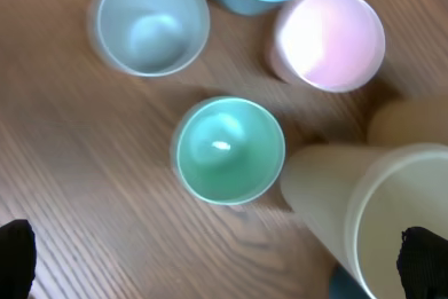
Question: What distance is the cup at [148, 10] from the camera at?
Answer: around 0.321 m

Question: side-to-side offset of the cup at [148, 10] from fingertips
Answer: left: 0.062 m

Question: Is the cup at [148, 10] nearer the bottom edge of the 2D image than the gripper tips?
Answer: no

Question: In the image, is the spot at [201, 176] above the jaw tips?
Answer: yes

